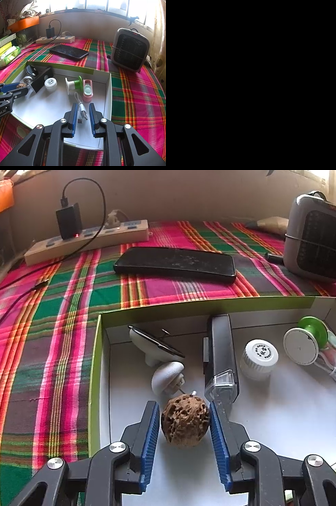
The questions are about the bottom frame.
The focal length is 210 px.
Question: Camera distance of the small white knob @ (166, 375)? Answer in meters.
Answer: Maybe 0.127 m.

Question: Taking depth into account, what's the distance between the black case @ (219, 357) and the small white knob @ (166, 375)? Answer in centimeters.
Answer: Just about 3.6 cm.

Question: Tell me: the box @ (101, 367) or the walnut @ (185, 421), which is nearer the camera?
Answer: Pretty sure it's the walnut.

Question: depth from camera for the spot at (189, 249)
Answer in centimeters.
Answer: Maybe 32.5 cm.

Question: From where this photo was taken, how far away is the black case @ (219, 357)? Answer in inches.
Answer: About 5.2 in.

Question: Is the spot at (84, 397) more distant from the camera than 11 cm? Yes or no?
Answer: Yes

